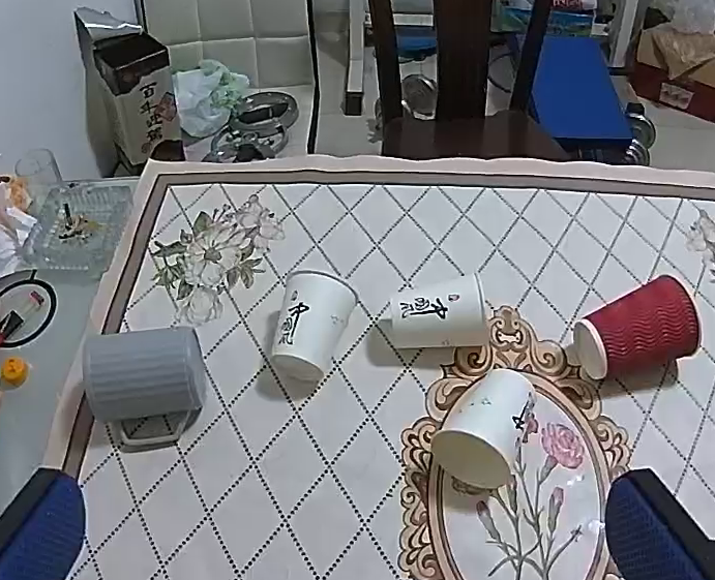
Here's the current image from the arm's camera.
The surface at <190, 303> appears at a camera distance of 679 mm.
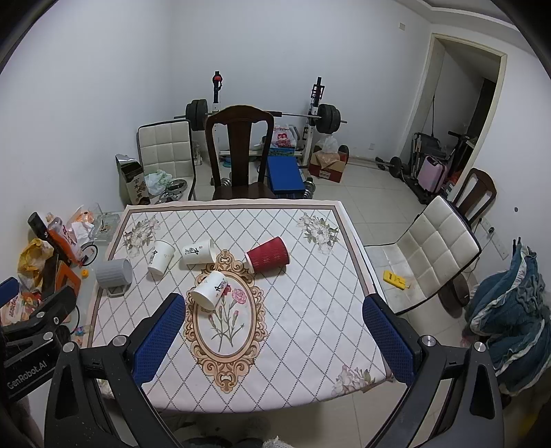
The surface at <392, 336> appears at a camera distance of 75 mm.
